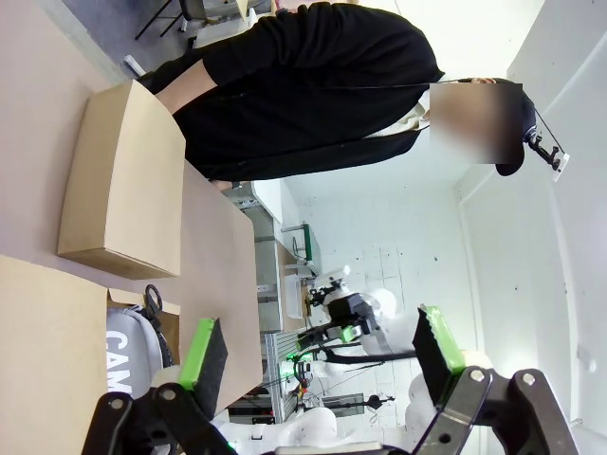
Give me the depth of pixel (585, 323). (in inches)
It's 66.0 in away.
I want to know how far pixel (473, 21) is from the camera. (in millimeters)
Maybe 1972 mm.
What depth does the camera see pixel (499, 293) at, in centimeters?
284.3 cm or so.
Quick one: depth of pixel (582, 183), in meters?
That's 1.720 m.
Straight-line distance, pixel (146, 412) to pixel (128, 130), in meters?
Around 0.395 m, point to point.
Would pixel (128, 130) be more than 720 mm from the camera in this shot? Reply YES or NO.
NO
